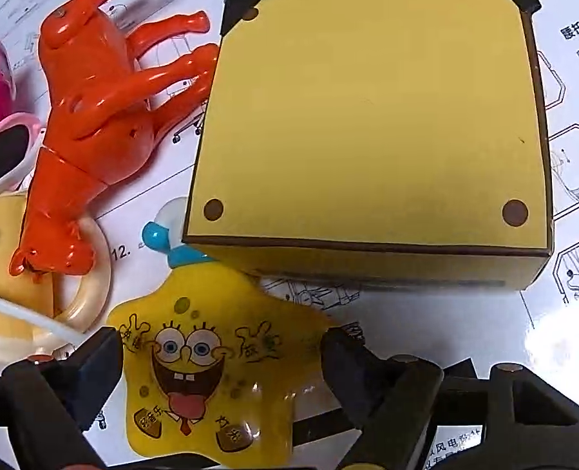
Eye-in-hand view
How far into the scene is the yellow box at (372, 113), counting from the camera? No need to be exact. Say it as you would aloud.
Thirteen centimetres
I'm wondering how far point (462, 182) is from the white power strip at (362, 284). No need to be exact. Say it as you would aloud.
Not in view
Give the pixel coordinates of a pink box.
Not in the image
